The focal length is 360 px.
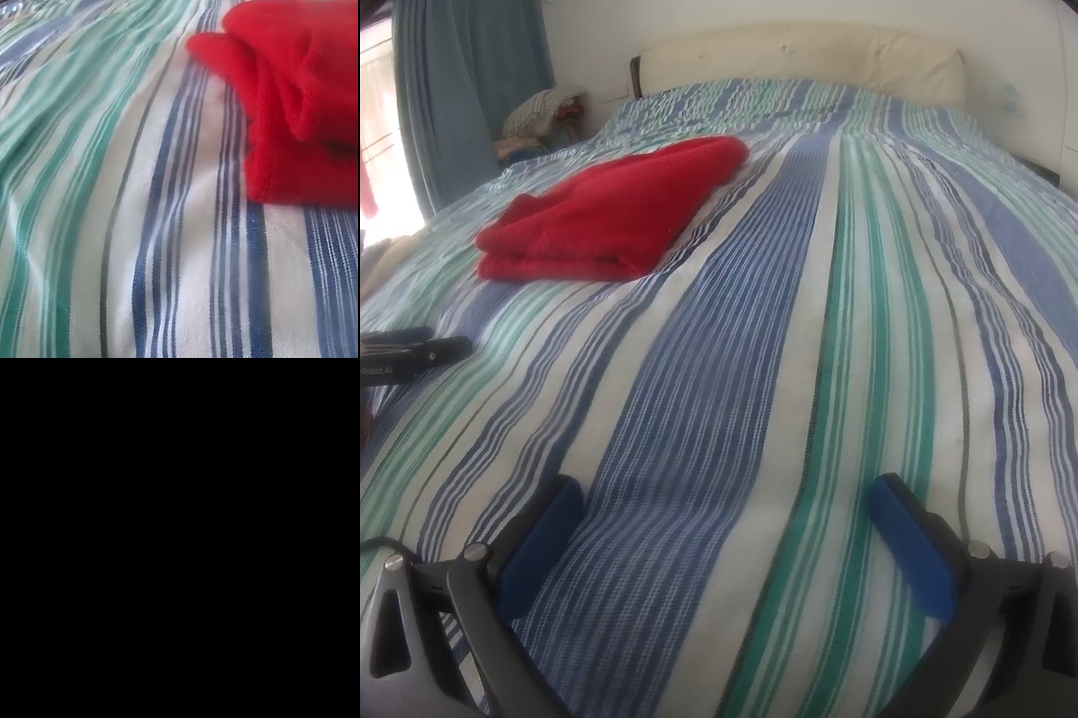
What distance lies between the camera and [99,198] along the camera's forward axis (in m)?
0.140

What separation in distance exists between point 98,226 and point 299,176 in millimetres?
74

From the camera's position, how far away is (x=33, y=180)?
15.5 cm

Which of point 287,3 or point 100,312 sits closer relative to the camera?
point 100,312

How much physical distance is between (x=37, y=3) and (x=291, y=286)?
980mm

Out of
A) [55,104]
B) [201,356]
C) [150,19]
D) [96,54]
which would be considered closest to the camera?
[201,356]

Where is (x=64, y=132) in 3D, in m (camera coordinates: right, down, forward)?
(-0.061, -0.027, 0.184)

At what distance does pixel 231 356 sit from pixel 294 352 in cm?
1.7

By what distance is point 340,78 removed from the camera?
12.4 cm

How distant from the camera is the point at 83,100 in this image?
21.1 cm

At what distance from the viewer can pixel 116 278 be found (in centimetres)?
10.9

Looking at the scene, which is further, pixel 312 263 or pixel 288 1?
pixel 288 1

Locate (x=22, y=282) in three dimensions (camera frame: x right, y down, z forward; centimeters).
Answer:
(-5.6, 3.2, 11.2)

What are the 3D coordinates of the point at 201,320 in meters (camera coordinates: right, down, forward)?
(0.005, 0.039, 0.093)

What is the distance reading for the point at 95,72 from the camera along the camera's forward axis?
24.7 cm

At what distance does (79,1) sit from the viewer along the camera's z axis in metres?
0.606

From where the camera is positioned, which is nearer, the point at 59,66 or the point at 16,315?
the point at 16,315

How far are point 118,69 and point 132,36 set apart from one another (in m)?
0.085

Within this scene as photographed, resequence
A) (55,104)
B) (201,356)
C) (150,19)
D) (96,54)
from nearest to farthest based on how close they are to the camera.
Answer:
(201,356)
(55,104)
(96,54)
(150,19)

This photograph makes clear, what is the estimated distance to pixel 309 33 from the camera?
15.9 cm

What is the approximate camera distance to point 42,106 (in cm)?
21.7

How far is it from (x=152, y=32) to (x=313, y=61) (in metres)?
0.219
